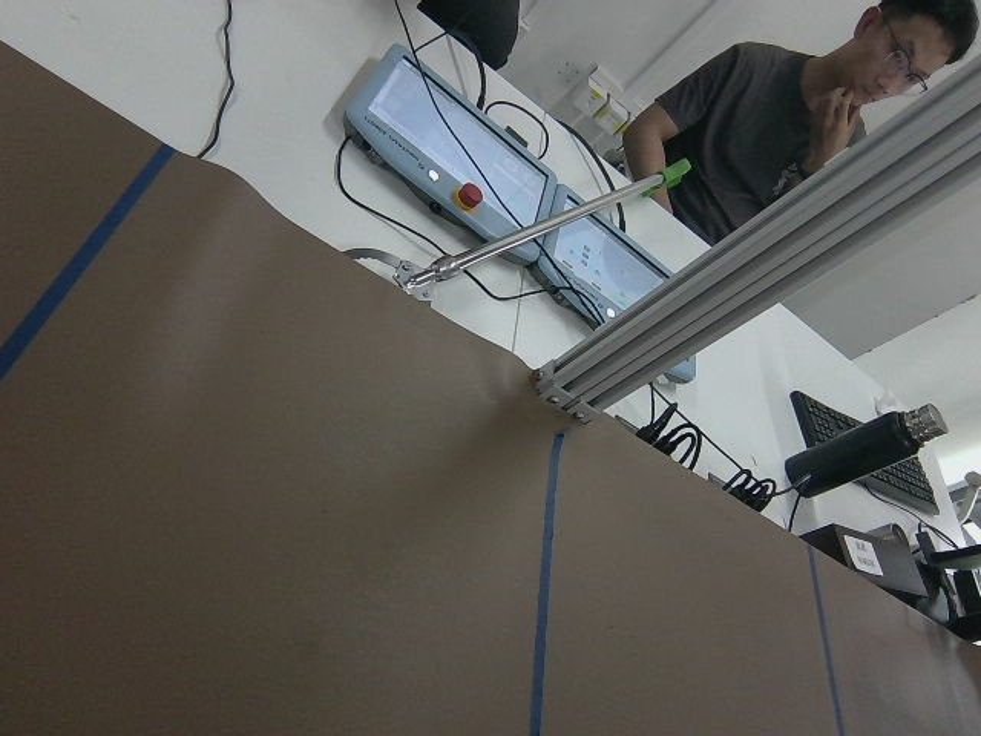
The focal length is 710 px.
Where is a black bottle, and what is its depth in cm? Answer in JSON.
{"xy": [894, 436], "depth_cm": 101.5}
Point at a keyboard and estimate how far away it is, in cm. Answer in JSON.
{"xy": [900, 482], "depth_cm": 135.5}
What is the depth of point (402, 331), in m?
0.598
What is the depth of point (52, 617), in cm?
35.1
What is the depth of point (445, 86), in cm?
97.6
